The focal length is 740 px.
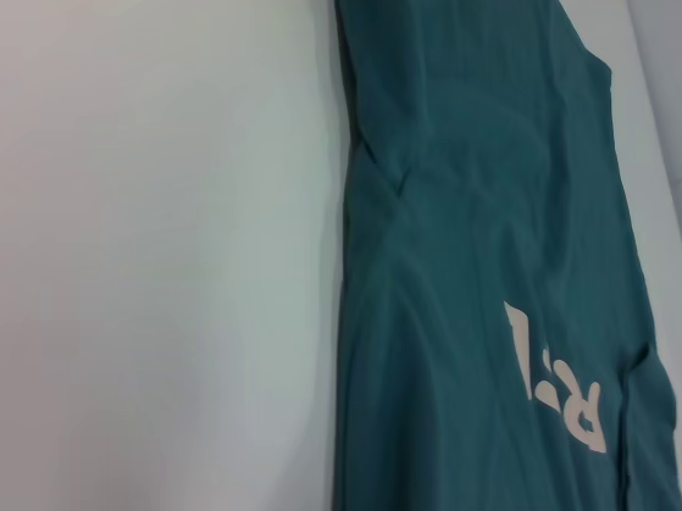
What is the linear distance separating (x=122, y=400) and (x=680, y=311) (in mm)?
812

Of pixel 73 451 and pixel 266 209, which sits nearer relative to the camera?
pixel 73 451

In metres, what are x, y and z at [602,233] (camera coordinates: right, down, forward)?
(0.227, -0.019, 0.648)

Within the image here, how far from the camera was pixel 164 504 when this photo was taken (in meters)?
0.191

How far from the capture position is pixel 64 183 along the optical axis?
0.639ft

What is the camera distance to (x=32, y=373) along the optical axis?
0.564 feet

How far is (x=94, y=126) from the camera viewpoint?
8.23 inches

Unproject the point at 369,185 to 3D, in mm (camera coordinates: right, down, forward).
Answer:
(12, -30, 322)

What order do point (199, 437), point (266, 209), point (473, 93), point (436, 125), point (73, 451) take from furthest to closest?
point (473, 93) > point (436, 125) > point (266, 209) > point (199, 437) > point (73, 451)

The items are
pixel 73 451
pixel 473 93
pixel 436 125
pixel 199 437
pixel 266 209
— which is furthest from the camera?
pixel 473 93

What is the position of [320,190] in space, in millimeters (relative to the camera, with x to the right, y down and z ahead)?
(-9, -27, 306)

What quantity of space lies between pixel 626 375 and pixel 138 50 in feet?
1.514

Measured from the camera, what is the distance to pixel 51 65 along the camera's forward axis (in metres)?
0.203

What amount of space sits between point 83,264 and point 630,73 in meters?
1.037

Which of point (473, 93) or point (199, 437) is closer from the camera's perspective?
point (199, 437)

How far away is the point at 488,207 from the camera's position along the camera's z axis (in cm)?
43.7

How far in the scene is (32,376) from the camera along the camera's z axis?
0.172 m

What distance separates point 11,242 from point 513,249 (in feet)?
1.076

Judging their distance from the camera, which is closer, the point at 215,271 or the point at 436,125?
the point at 215,271

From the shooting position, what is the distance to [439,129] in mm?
405

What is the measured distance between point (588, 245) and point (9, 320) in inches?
19.92

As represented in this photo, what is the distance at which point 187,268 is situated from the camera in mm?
224

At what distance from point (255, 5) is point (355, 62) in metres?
0.063
